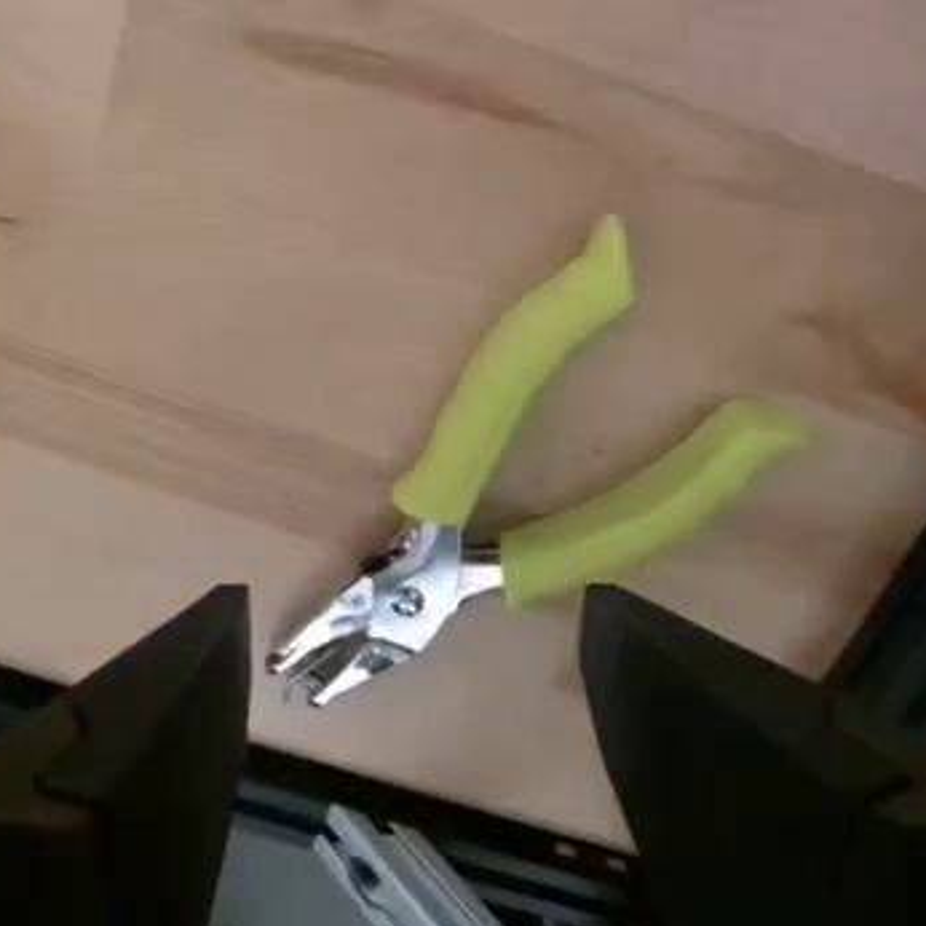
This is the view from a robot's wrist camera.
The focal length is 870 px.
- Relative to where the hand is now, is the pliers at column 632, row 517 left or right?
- Right.
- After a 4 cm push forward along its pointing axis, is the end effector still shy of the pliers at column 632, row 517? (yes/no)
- Yes.
